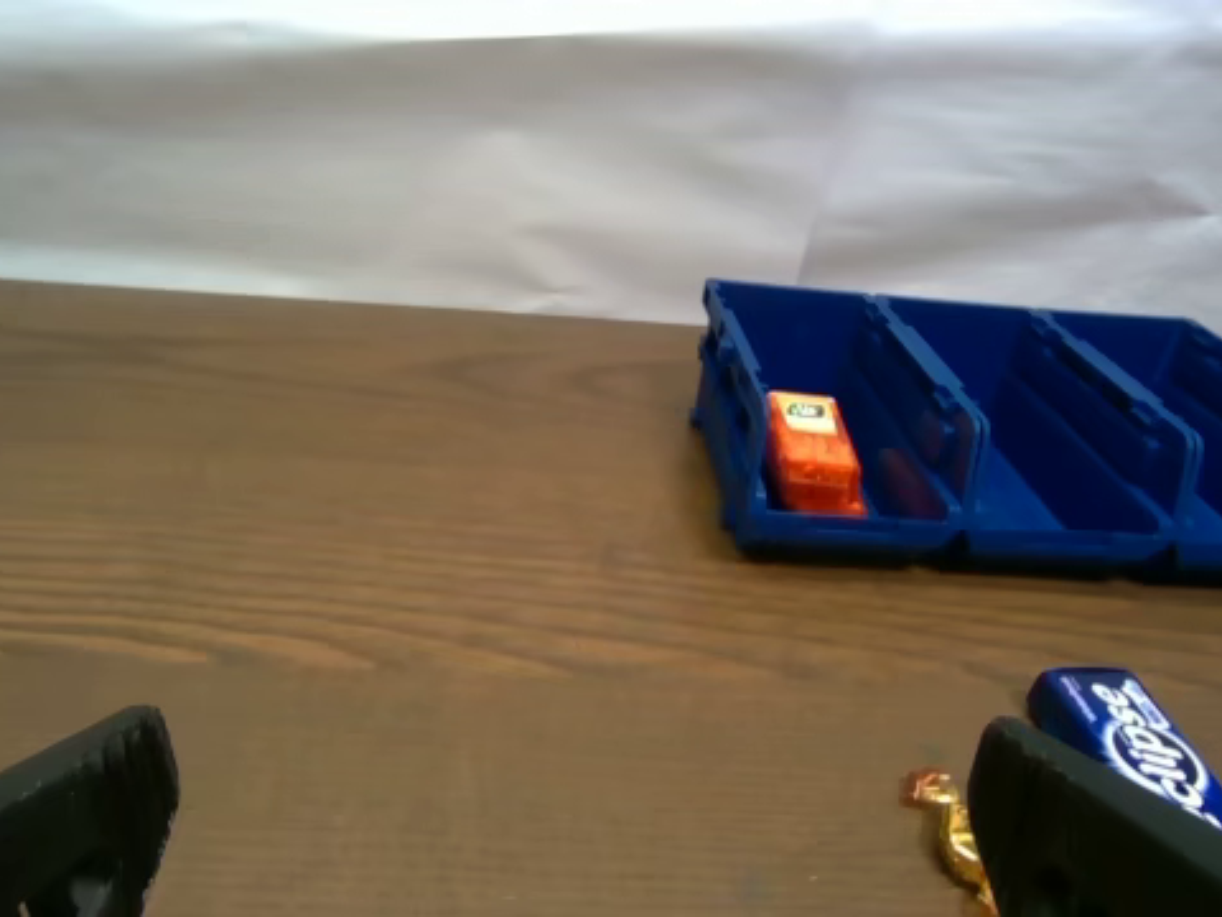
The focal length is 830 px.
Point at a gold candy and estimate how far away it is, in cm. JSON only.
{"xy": [948, 821], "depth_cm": 27.6}
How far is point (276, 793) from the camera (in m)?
0.271
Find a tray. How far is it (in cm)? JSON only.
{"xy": [1057, 541], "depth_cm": 38.0}
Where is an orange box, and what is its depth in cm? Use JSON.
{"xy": [813, 452], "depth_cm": 39.5}
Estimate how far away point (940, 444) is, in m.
0.381
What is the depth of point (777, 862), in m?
0.265
